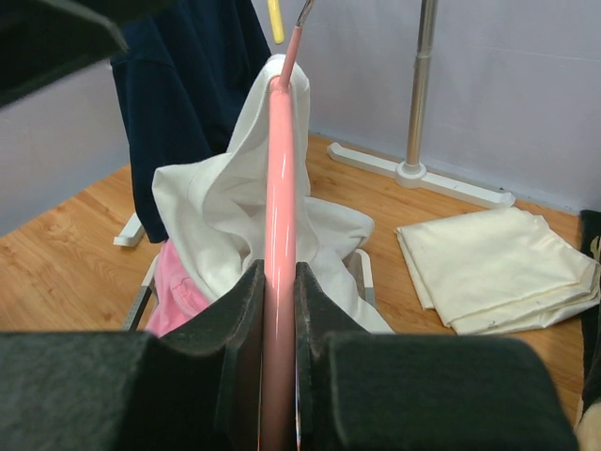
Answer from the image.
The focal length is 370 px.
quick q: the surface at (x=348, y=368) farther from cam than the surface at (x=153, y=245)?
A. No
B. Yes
A.
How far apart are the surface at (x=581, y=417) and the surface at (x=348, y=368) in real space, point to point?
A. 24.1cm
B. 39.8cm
B.
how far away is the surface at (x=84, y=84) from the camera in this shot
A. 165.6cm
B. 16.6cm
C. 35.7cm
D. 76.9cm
D.
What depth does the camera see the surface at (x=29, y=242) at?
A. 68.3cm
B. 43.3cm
A.
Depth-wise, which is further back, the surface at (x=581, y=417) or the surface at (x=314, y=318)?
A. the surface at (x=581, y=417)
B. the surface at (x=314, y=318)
A.
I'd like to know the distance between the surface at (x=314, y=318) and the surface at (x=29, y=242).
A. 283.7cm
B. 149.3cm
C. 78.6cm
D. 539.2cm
C.
